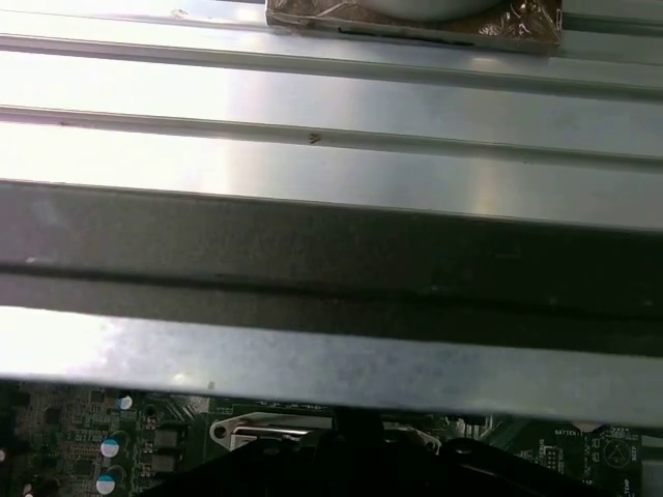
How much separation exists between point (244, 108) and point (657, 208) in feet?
0.753

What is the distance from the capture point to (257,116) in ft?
0.720

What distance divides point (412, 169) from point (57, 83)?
0.642 ft

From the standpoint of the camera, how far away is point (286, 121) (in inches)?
8.64

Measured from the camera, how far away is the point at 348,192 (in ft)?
0.718

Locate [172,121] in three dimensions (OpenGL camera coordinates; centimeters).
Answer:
(-8.4, 7.0, -21.9)

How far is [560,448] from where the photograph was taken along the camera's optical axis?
0.601 feet

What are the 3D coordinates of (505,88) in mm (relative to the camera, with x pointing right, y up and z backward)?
(97, 91, -225)

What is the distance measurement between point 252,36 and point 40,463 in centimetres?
23.1

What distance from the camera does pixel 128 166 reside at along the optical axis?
215 mm

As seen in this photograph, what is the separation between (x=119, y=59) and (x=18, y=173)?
0.265 ft

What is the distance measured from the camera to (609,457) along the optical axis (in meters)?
0.184

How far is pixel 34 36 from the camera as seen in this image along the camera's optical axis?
0.719 feet

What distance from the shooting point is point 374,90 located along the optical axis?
0.222 metres
